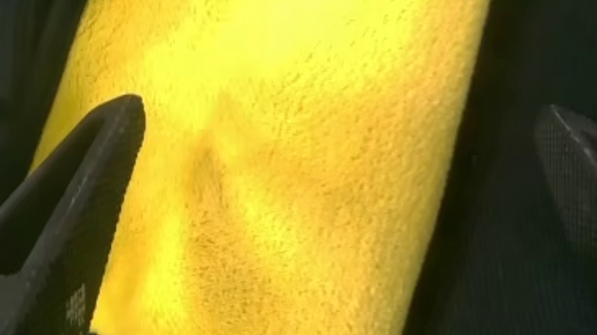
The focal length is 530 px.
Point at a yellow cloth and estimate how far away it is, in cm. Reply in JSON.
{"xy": [285, 22], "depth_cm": 13.5}
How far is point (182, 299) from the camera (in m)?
0.146
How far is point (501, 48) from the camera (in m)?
0.162
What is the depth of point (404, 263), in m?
0.136
